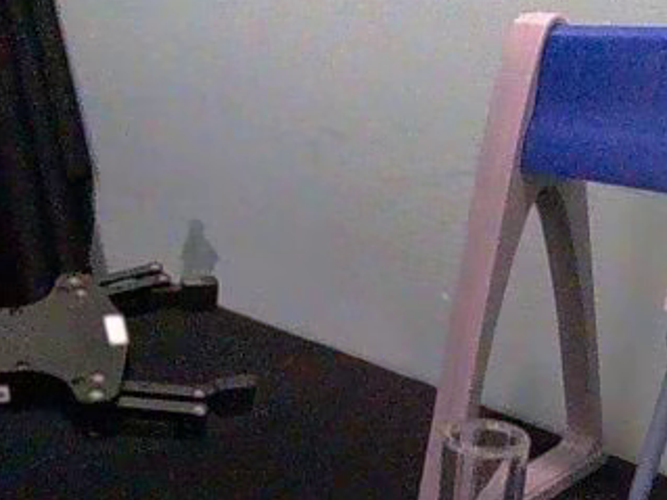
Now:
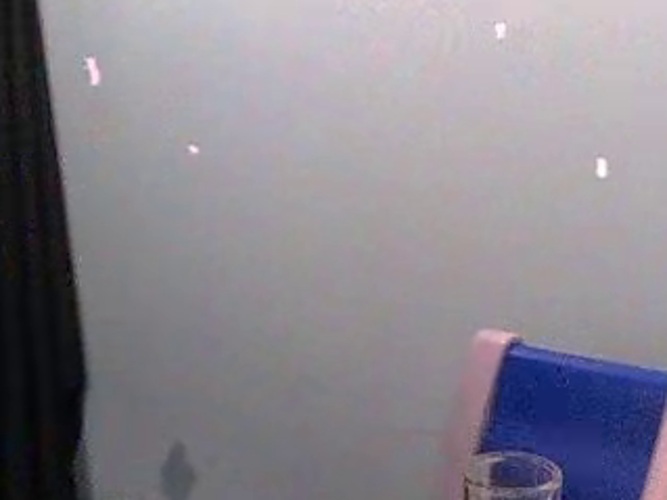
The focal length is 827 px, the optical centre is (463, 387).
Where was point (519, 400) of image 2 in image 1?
[563, 88]
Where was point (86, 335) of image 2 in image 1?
[87, 118]
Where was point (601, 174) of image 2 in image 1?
out of view
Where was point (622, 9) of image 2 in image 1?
out of view
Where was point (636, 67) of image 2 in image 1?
out of view
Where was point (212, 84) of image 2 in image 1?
out of view
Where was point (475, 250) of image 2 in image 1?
out of view
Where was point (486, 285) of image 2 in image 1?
out of view
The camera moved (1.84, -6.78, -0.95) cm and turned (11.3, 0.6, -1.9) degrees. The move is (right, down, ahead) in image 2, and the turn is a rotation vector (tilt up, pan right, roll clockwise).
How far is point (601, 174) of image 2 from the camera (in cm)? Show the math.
Match in image 1: out of view, so can't triangulate
Depth ≈ 48.9 cm
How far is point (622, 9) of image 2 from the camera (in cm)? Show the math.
Match in image 1: out of view, so can't triangulate
Depth ≈ 46.3 cm
